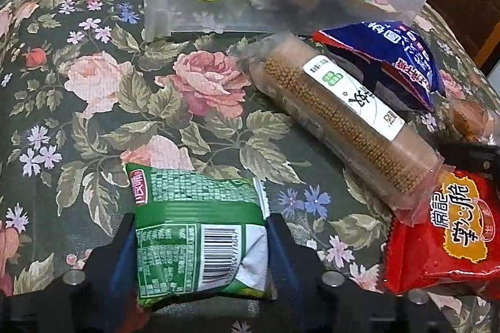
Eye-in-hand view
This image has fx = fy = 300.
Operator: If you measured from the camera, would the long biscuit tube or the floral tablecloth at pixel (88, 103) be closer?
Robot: long biscuit tube
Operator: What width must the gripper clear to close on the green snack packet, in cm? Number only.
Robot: 4.8
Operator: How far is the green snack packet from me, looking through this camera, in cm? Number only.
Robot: 10.1
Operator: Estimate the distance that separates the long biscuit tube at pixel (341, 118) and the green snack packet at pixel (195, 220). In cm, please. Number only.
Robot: 8.7
